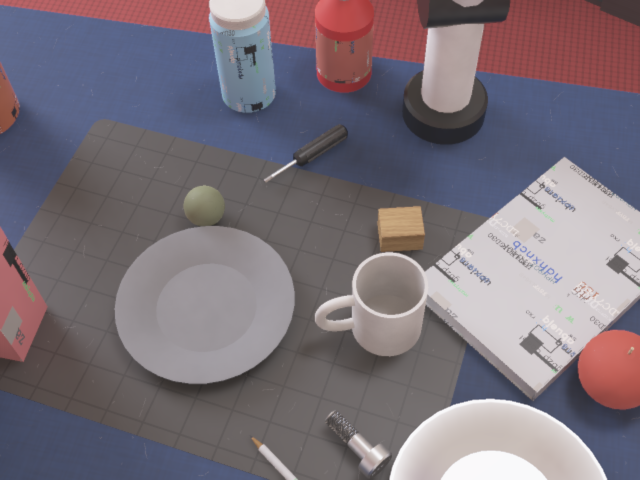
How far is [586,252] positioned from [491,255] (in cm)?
9.5

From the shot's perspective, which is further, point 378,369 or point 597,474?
point 378,369

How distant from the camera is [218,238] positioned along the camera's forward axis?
0.883 m

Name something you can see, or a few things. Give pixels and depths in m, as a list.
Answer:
- bolt (360, 445): 0.750 m
- book (541, 276): 0.842 m

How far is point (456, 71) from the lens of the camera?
89.0 cm

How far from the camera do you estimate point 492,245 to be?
33.97 inches

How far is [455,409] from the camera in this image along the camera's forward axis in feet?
2.515

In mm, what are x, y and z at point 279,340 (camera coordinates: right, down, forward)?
(-38, 95, 814)

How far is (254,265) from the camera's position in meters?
0.868

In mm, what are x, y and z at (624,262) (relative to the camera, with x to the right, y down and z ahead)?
(301, 22, 849)

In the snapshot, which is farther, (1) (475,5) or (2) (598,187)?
(2) (598,187)

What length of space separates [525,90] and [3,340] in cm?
63.3

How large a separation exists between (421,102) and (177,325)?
363 mm

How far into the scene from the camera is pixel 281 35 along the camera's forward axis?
2.240 metres

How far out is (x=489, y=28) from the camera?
2.238 meters

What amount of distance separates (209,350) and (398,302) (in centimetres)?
19.0

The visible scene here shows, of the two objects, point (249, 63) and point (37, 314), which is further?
point (249, 63)

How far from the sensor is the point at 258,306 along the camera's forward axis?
2.782ft
